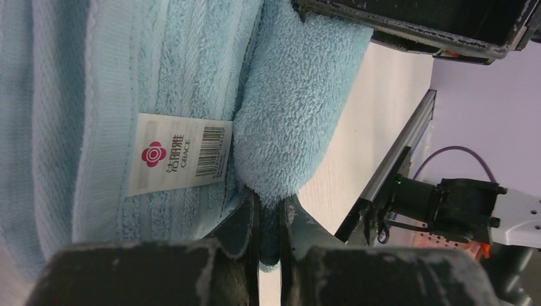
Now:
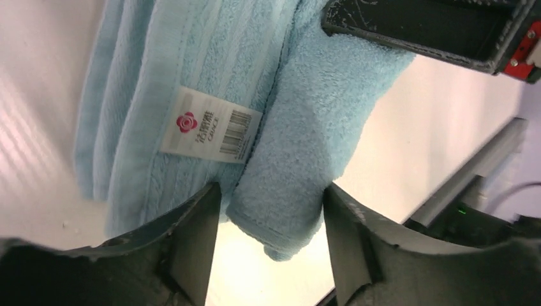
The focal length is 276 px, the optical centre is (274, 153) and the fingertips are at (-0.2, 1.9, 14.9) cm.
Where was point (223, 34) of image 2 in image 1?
[176, 38]
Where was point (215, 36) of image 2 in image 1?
[167, 41]
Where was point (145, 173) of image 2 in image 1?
[115, 226]
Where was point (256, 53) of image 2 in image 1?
[220, 56]
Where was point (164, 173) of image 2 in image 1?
[137, 218]
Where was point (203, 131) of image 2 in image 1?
[174, 158]
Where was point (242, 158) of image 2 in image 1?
[220, 175]
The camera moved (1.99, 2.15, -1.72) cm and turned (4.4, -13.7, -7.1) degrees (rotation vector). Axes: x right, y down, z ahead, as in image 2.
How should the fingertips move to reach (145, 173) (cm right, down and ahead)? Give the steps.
Match in image 1: (115, 226)
Lens distortion: small
Corrected for the turn = (115, 226) rotated by (-4.4, 13.7, 7.1) degrees = (183, 226)
Parallax in y = 226 - 173 = 53 px
Pixels from centre = 226 - 153 = 73 px
Depth = (focal length · move down - pixels from centre · move ahead) / parallax = (276 · 2.15 - 73 · (-1.72)) / 53 = (593.4 - (-125.56)) / 53 = 718.96 / 53 = 13.6 cm
Right of the camera = (x - centre x) · depth / focal length = (145 - 274) · 13.6 / 276 = -6.4 cm
Down from the camera = (y - centre y) · depth / focal length = (173 - 153) · 13.6 / 276 = 1.0 cm
From the fingertips = (right, down, depth) - fingertips = (-6.4, 1.0, 13.6) - (-0.2, 1.9, 14.9) = (-6.2, -0.9, -1.3) cm
Would closing now pinch that exact spot? no
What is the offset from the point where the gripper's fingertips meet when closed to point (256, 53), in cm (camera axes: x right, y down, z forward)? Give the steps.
Match in image 1: (220, 56)
Lens distortion: small
Corrected for the turn = (220, 56) rotated by (-4.4, 13.7, 7.1) degrees = (298, 79)
Parallax in x = 298 - 256 = 42 px
Pixels from centre = 298 - 274 = 24 px
Depth = (focal length · move right - pixels from centre · move ahead) / parallax = (276 · 1.99 - 24 · (-1.72)) / 42 = (549.24 - (-41.28)) / 42 = 590.52 / 42 = 14.1 cm
Right of the camera = (x - centre x) · depth / focal length = (256 - 274) · 14.1 / 276 = -0.9 cm
Down from the camera = (y - centre y) · depth / focal length = (53 - 153) · 14.1 / 276 = -5.1 cm
From the fingertips = (right, down, depth) - fingertips = (-0.9, -5.1, 14.1) - (-0.2, 1.9, 14.9) = (-0.7, -7.0, -0.8) cm
Would closing now pinch that exact spot? no
